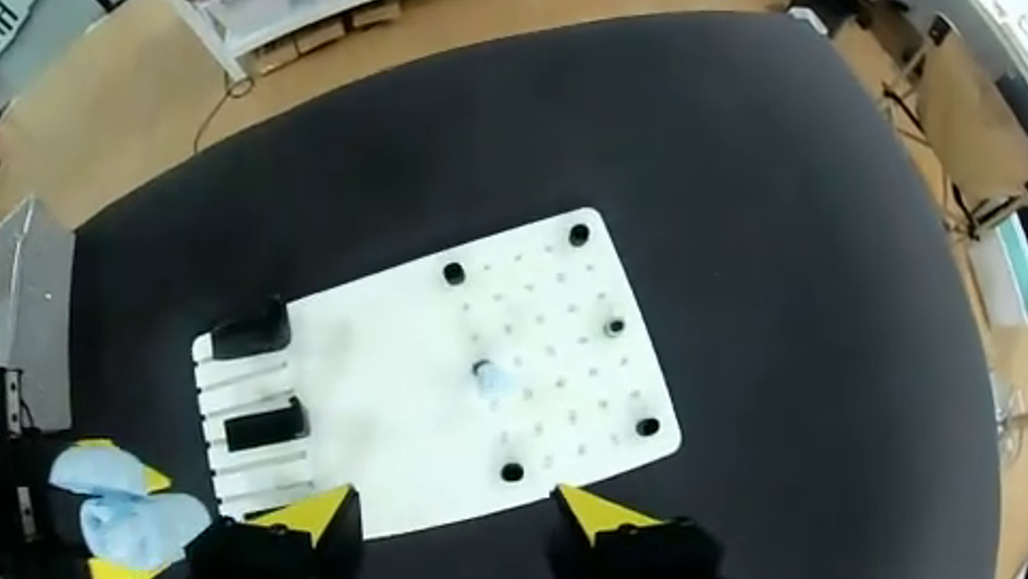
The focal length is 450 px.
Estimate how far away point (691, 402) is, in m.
0.24
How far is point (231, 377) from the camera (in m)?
0.28
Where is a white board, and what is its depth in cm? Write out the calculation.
Position in the image: (569, 402)
Edge pixels: (388, 271), (466, 517)
Size in pixels = √((466 − 388)² + (517 − 271)²) = 258 px
Actual size ≈ 15.6 cm
Depth = focal length × actual size ÷ size in pixels = 450 × 15.6 ÷ 258 = 27.2 cm
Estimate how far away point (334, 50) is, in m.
1.32
